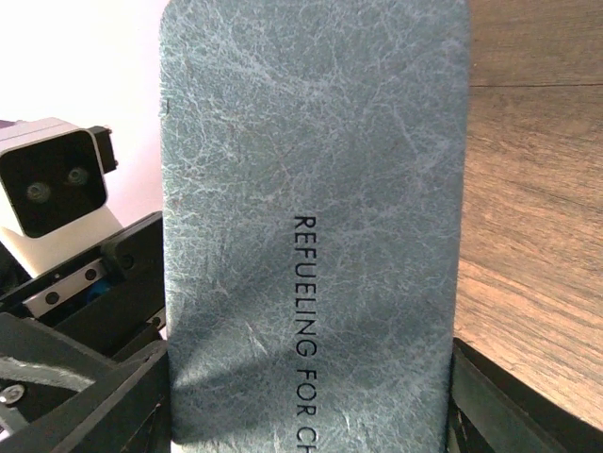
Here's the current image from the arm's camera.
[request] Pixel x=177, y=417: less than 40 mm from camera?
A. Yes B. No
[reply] B
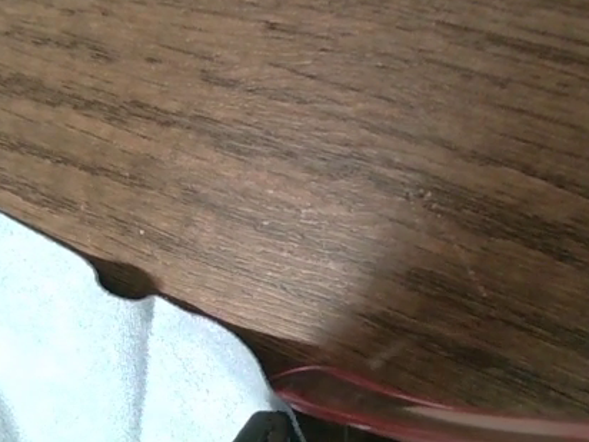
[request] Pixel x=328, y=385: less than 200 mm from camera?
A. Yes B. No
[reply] A
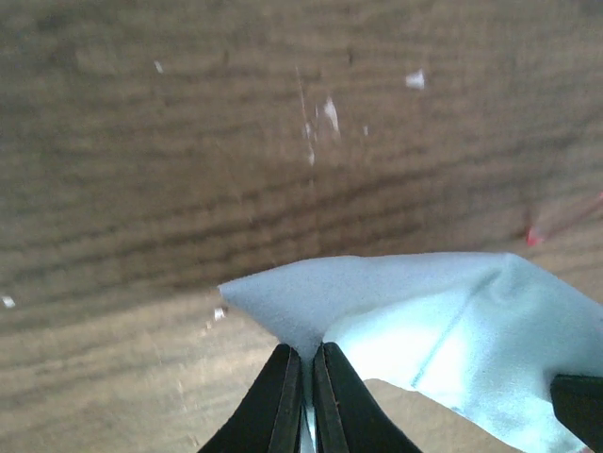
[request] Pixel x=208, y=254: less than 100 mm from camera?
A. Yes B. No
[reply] B
